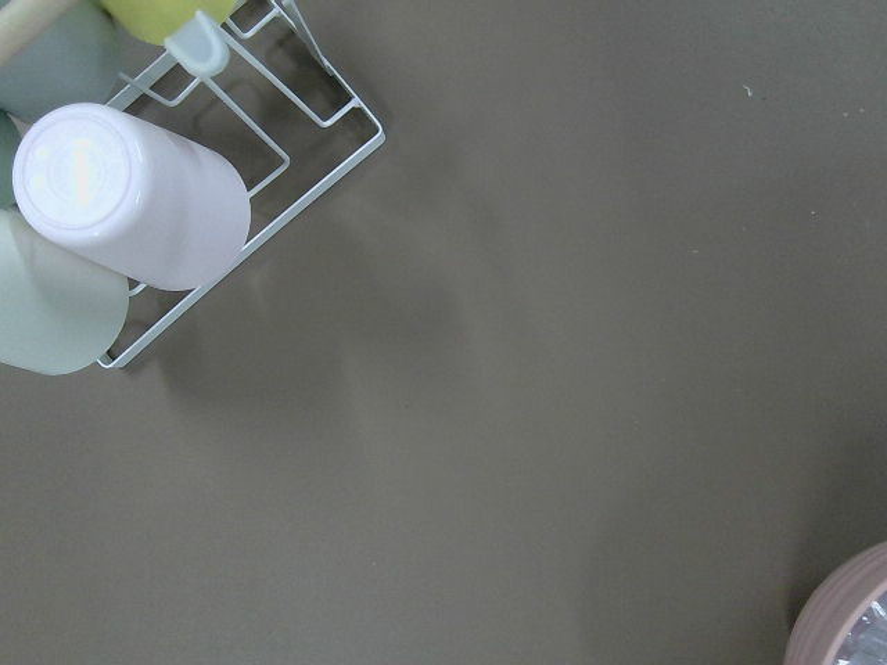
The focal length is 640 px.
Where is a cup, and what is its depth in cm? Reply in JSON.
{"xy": [115, 187], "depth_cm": 24.1}
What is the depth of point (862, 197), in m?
0.388
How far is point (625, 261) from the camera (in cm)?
39.4
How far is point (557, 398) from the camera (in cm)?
39.2
